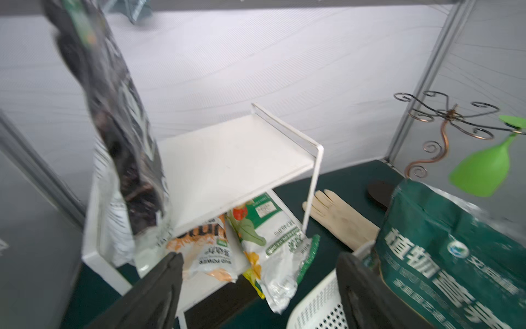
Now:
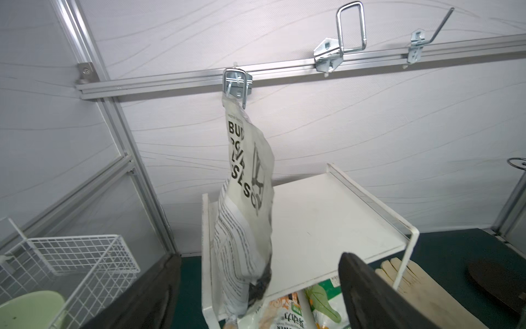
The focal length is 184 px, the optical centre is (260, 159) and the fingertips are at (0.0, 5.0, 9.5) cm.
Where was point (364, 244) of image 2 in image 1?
[278, 167]
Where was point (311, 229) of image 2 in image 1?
[230, 163]
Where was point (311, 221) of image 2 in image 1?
[231, 156]
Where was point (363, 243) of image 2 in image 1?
[277, 166]
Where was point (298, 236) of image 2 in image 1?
[216, 171]
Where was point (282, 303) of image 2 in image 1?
[207, 241]
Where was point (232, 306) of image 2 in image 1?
[122, 243]
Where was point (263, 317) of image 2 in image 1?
[187, 256]
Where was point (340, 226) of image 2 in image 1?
[259, 157]
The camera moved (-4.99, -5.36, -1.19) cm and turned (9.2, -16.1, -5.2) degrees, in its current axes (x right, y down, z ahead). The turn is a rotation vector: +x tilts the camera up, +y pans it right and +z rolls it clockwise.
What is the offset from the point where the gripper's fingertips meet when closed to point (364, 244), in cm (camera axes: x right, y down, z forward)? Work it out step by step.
In image 1: (278, 167)
Lens distortion: small, but non-square pixels can throw off triangulation
Depth ≈ 26.8 cm
Right of the camera ≈ 15.2 cm
Down from the camera ≈ 11.6 cm
Offset = (right, down, depth) - fingertips = (15.2, 11.6, 26.8) - (0.0, 5.0, 9.5) = (15.2, 6.6, 17.3) cm
Between the fingers? no
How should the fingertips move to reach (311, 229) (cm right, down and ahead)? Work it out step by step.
In image 1: (230, 163)
Lens distortion: small, but non-square pixels can throw off triangulation
Depth ≈ 29.7 cm
Right of the camera ≈ 8.3 cm
Down from the camera ≈ 10.5 cm
Offset = (right, down, depth) - fingertips = (8.3, 10.5, 29.7) - (0.0, 5.0, 9.5) = (8.3, 5.5, 20.2) cm
Between the fingers? no
